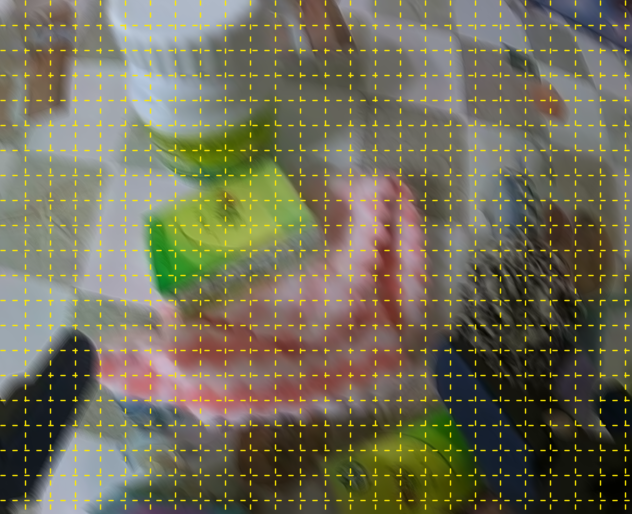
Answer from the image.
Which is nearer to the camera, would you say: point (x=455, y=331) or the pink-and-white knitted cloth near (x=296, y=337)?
the pink-and-white knitted cloth near (x=296, y=337)
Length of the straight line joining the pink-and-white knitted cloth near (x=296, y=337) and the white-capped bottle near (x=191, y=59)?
10.0 centimeters
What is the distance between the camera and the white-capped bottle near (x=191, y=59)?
10.0 centimeters
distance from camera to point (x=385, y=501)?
14.4 centimeters
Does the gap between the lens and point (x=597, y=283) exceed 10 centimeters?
yes
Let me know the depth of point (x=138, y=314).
17.2 centimeters
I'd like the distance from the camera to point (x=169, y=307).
16.0 centimeters
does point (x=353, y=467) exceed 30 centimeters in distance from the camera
no
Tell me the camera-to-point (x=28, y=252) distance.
16.8 centimeters
